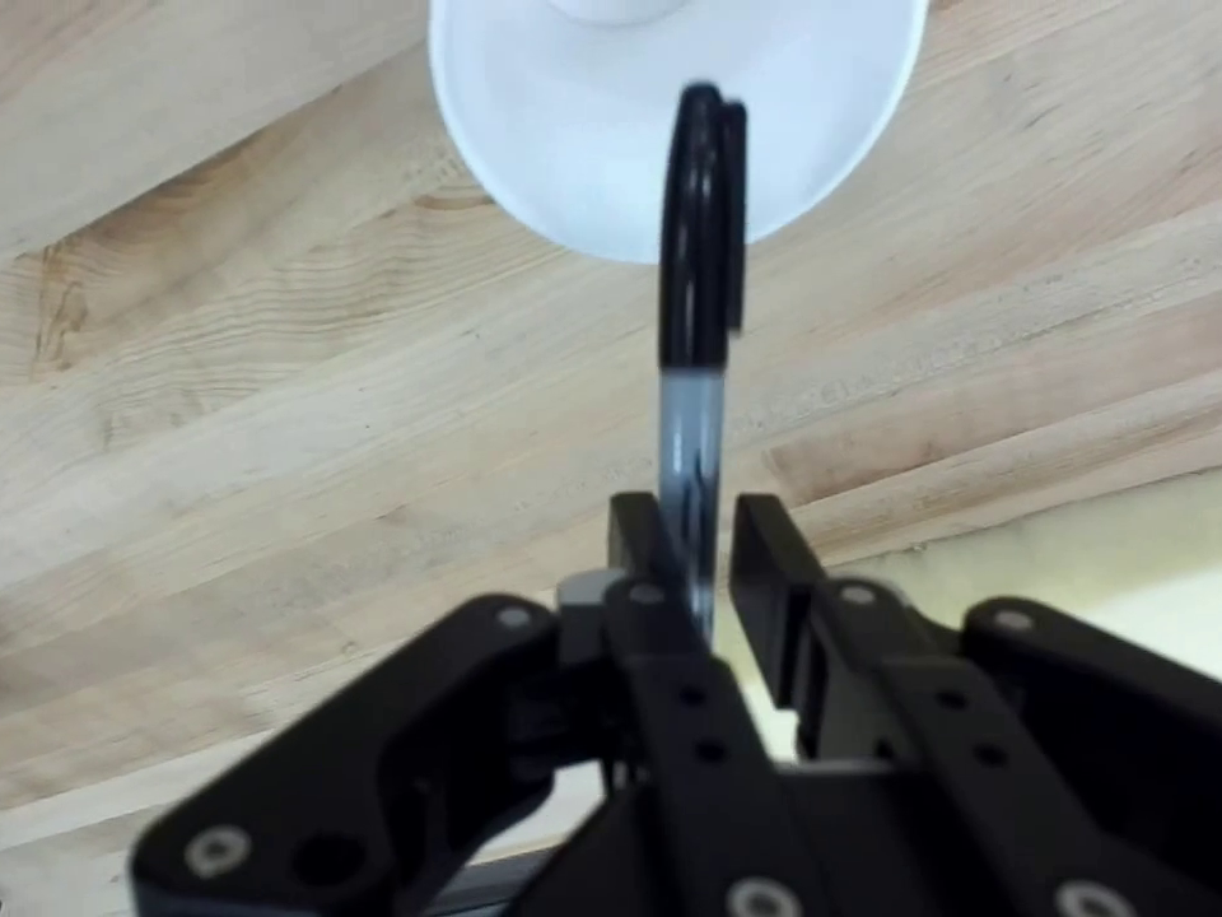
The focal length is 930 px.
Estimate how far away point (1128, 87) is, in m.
0.287
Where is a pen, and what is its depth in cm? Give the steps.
Location: (691, 256)
Opposite edges: (658, 359), (727, 360)
Size in pixels = √((727 − 658)² + (360 − 359)²) = 69 px
Real size ≈ 1.1 cm
Distance from the camera = focal length × real size / size in pixels = 930 × 1.1 / 69 = 14.8 cm
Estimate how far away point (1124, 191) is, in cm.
31.3
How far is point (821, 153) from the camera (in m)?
0.193
